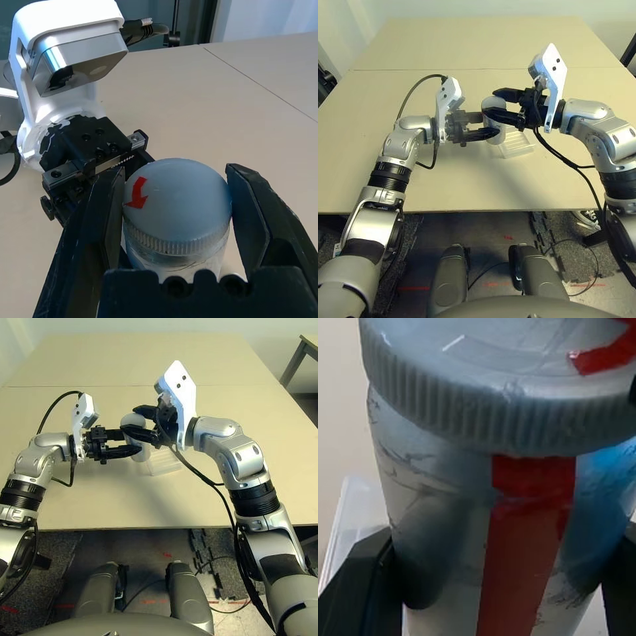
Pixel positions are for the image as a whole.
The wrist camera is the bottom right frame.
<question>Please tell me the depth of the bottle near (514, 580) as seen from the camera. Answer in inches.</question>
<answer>I'd say 3.5 inches.</answer>
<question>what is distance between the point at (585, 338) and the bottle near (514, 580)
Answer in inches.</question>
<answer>Best guess: 1.7 inches.</answer>
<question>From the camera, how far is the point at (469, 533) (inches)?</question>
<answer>The camera is 3.3 inches from the point at (469, 533).</answer>
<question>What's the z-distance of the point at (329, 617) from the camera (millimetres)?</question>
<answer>Maybe 84 millimetres.</answer>
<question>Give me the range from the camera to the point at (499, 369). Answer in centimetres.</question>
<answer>Estimated at 6.7 centimetres.</answer>
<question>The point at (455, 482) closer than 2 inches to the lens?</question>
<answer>Nope.</answer>
